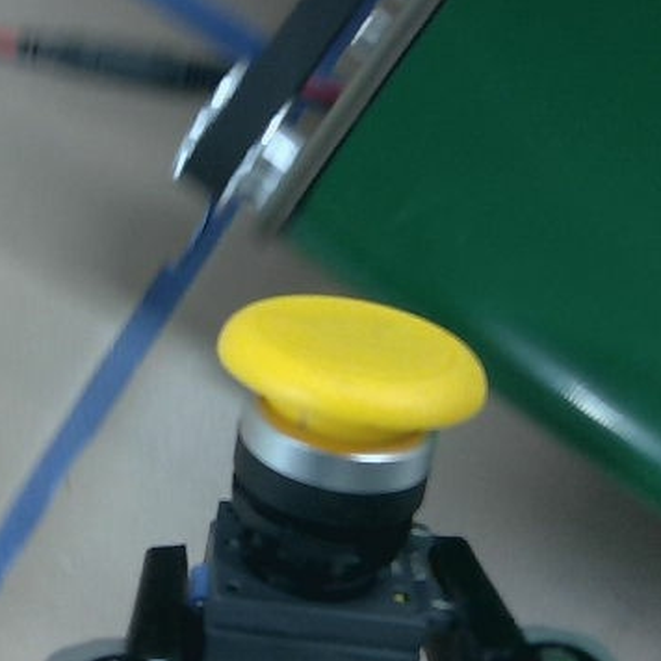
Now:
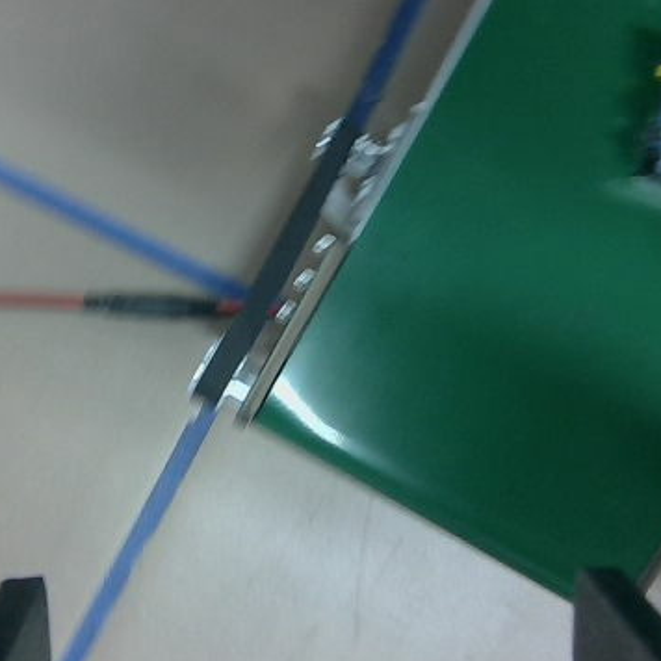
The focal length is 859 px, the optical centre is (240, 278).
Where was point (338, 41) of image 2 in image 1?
out of view
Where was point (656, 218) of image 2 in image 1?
out of view
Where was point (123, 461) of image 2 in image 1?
[48, 325]
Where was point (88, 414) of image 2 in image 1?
out of view
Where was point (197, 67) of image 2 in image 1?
out of view
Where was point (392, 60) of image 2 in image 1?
out of view
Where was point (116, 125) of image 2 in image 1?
out of view
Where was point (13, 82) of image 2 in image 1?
out of view
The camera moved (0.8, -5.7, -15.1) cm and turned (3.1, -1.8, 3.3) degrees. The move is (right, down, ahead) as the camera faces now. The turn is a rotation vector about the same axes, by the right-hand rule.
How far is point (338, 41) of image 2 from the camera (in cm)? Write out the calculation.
Same point in image 1: out of view, so can't triangulate
Depth by eye ≈ 39.2 cm
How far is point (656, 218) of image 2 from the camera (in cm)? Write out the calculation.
Same point in image 1: out of view, so can't triangulate
Depth by eye ≈ 31.5 cm
